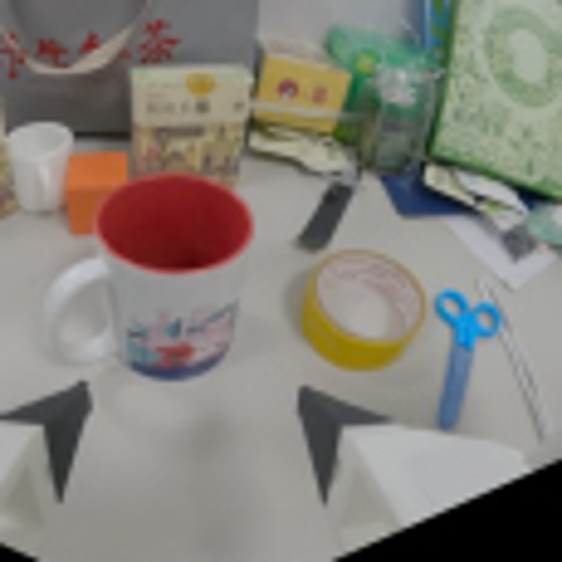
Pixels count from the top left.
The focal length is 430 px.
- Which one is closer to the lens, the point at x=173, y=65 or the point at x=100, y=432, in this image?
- The point at x=100, y=432
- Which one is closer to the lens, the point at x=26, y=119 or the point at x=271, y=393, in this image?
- The point at x=271, y=393
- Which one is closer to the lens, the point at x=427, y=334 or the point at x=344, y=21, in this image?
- The point at x=427, y=334
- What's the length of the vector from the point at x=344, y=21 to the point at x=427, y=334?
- ~14.9 inches
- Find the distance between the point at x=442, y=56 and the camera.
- ~16.6 inches
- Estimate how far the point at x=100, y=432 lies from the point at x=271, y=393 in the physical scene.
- ~4.0 inches
